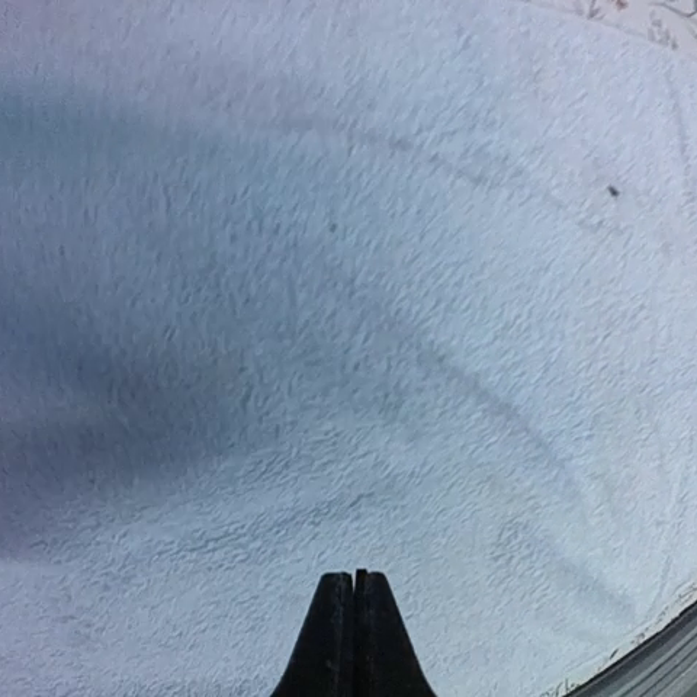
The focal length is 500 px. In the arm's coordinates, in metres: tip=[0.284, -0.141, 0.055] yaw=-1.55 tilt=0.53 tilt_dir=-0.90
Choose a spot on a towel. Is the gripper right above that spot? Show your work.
Towel: at (279, 294)
Where the gripper would land: (284, 505)
Error right in the picture ≈ -0.001 m
Error up in the picture ≈ 0.059 m
Picture right, in the arm's axes = (cos(yaw), sin(yaw)) = (cos(-1.55), sin(-1.55)) = (0.021, -1.000)
Picture up, in the arm's axes = (-sin(yaw), cos(yaw)) = (1.000, 0.021)
Move = error right × picture right + error up × picture up = -0.001 × (0.021, -1.000) + 0.059 × (1.000, 0.021) = (0.059, 0.002) m
New position = tip + move = (0.284, -0.141) + (0.059, 0.002) = (0.343, -0.139) m
Length of the move = √(0.059² + 0.002²) = 0.059 m
Lined up (within 0.02 m)? 0.059 ≥ 0.02, so no
